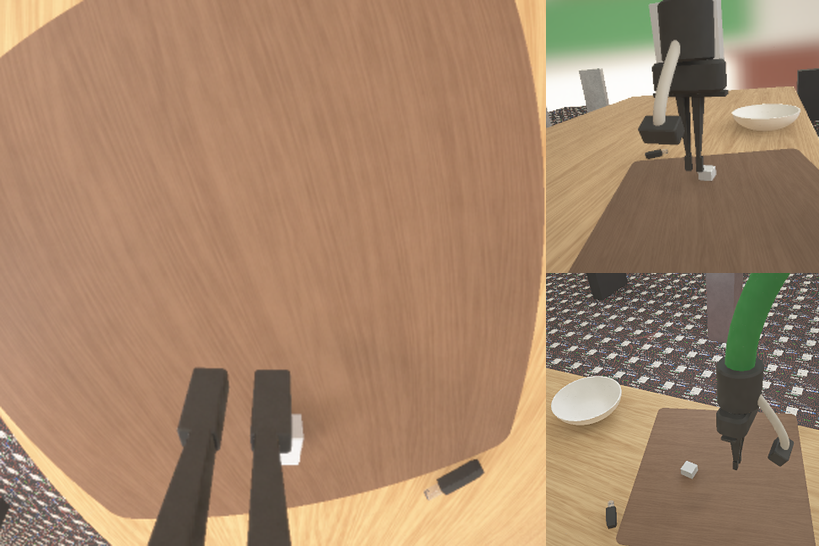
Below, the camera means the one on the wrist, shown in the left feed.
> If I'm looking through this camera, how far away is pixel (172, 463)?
8.4 inches
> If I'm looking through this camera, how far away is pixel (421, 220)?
5.5 inches
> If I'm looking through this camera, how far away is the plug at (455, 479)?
8.9 inches
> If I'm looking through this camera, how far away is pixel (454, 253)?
5.8 inches
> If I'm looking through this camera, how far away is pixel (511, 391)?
7.6 inches
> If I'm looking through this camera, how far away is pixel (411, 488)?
9.6 inches
